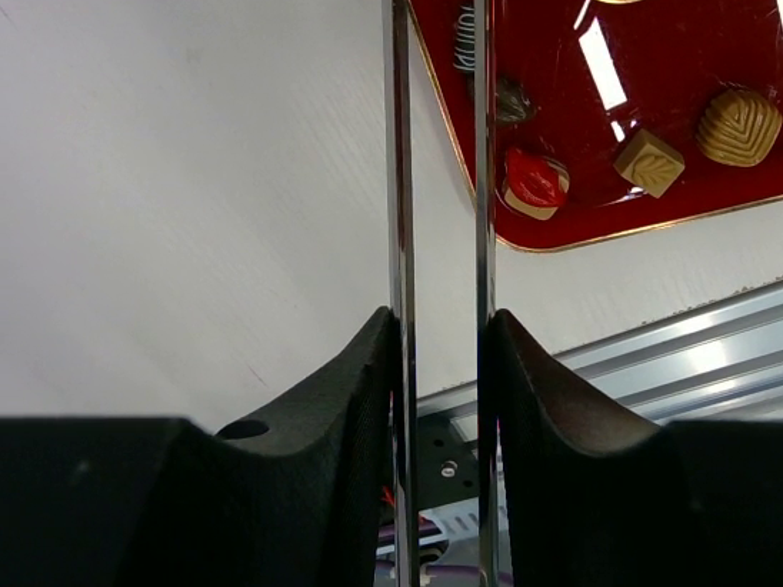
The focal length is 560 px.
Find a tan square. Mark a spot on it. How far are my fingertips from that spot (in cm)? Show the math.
Where the fingertips would meet: at (443, 324), depth ≈ 14.9 cm
Tan square: at (646, 163), depth ≈ 23.6 cm
Forward = object depth − fingertip depth = 23.6 − 14.9 = 8.7 cm
Right of the fingertips ≈ 8.4 cm
Down from the fingertips ≈ -5.7 cm
Distance = √(forward² + right² + down²) = √(8.7² + 8.4² + (-5.7)²) = 13.4 cm
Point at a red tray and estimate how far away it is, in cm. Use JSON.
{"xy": [776, 3], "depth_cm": 21.3}
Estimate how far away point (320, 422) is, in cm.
7.8
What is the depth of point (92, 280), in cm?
32.0
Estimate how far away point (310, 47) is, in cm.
24.1
